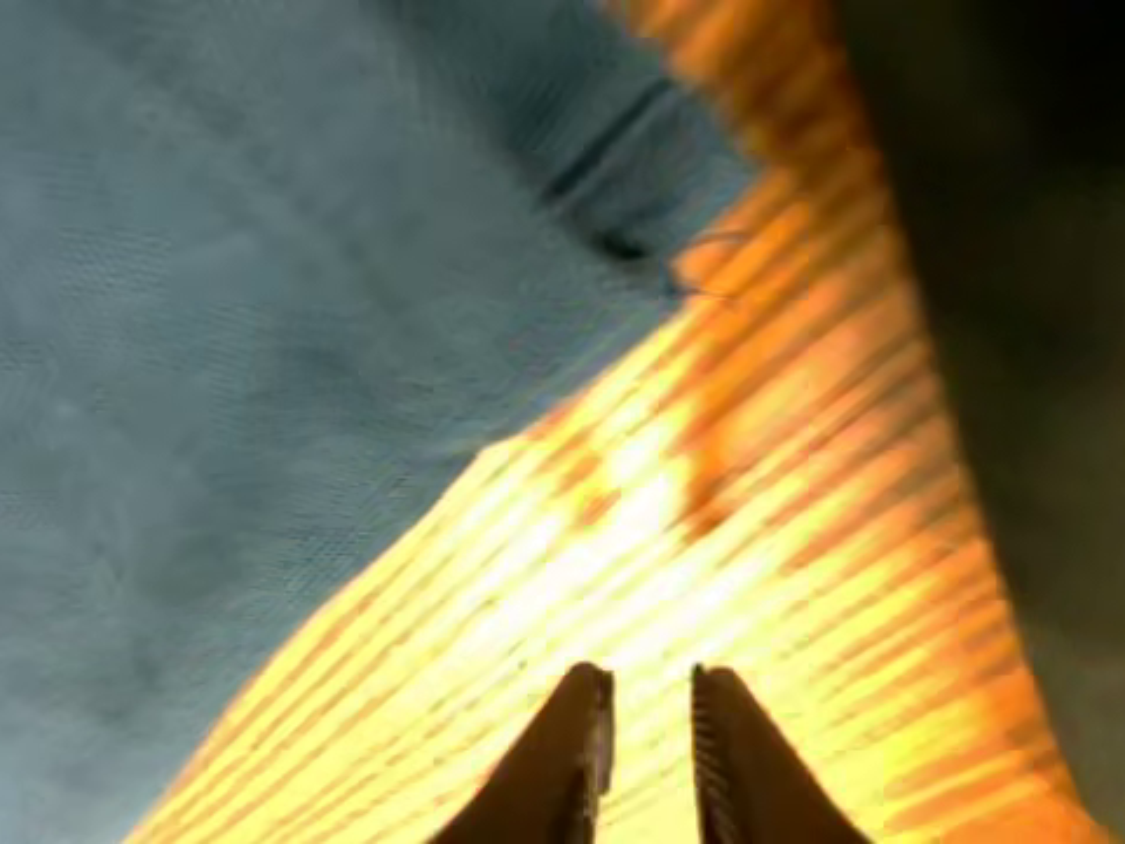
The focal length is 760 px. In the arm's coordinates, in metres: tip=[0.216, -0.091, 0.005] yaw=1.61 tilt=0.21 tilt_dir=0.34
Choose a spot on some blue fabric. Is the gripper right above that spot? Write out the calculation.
Blue fabric: at (301, 221)
Where the gripper would land: (644, 596)
Gap right in the image ≈ -0.034 m
Gap up in the image ≈ 0.055 m
Image right, in the arm's axes = (cos(yaw), sin(yaw)) = (cos(1.61), sin(1.61)) = (-0.039, 0.999)
Image up, in the arm's axes = (-sin(yaw), cos(yaw)) = (-0.999, -0.039)
Move = gap right × image right + gap up × image up = -0.034 × (-0.039, 0.999) + 0.055 × (-0.999, -0.039) = (-0.054, -0.036) m
New position = tip + move = (0.216, -0.091) + (-0.054, -0.036) = (0.162, -0.127) m
Length of the move = √((-0.054)² + (-0.036)²) = 0.065 m
Lined up (within 0.02 m)? 0.065 ≥ 0.02, so no
